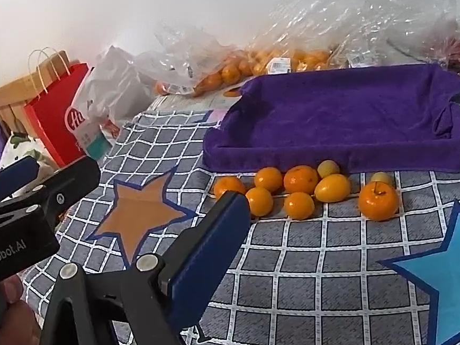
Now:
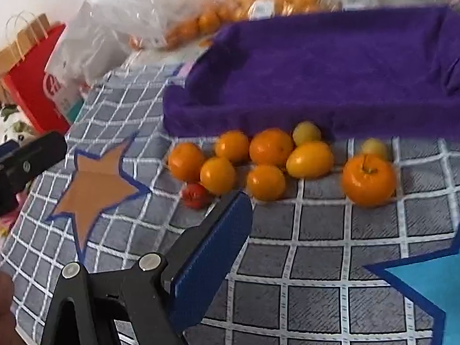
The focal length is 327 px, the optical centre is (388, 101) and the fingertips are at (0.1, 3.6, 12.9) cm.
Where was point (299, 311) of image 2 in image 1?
[330, 295]
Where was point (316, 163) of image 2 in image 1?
[337, 190]
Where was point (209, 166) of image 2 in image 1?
[251, 195]
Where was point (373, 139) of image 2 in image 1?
[380, 172]
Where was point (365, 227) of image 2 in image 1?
[376, 235]
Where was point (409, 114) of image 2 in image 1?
[407, 152]
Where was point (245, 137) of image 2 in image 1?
[279, 172]
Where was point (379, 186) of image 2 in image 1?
[387, 204]
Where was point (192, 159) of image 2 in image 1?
[236, 189]
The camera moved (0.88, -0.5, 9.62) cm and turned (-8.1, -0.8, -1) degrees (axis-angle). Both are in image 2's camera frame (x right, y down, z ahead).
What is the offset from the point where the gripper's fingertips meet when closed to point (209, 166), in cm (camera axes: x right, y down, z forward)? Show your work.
Same point in image 1: (251, 195)
Lens distortion: too large to triangulate
Depth by eye: about 26.0 cm
Right of the camera: about -16.2 cm
Down from the camera: about 5.9 cm
From the fingertips = (right, down, depth) - fingertips = (-16.2, 5.9, 26.0) - (0.1, 3.6, 12.9) = (-16.3, 2.3, 13.1) cm
Is that point where the fingertips would close? no
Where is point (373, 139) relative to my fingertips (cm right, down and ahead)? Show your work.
Same point in image 1: (380, 172)
Lens distortion: small
Without the rotation = (380, 172) rotated by (8.1, 0.8, 1) degrees = (384, 125)
Shift in y = 125 - 139 = -14 px
Pixels from centre = 125 - 101 = 24 px
Depth = (focal length * move down - pixels from centre * move ahead) / shift = (327 * (-0.5) - 24 * 9.62) / (-14) = (-163.5 - 230.88) / (-14) = -394.38 / (-14) = 28.2 cm
Right of the camera = (x - centre x) * depth / focal length = (373 - 388) * 28.2 / 327 = -1.3 cm
Down from the camera = (y - centre y) * depth / focal length = (139 - 101) * 28.2 / 327 = 3.3 cm
From the fingertips = (right, down, depth) - fingertips = (-1.3, 3.3, 28.2) - (0.1, 3.6, 12.9) = (-1.4, -0.3, 15.3) cm
Is that point where the fingertips would close? no
